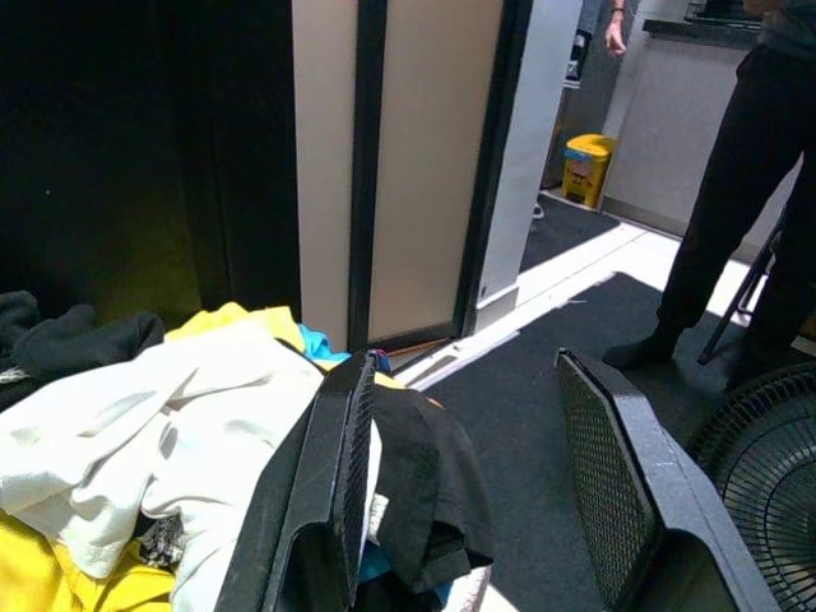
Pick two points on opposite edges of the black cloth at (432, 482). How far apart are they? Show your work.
Actual span ≈ 12.5 cm
Edges: (430, 401), (436, 585)
Span in the image = √((436 - 430)² + (585 - 401)²) = 184 px
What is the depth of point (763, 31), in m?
0.978
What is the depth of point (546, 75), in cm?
113.2
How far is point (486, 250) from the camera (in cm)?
127.9
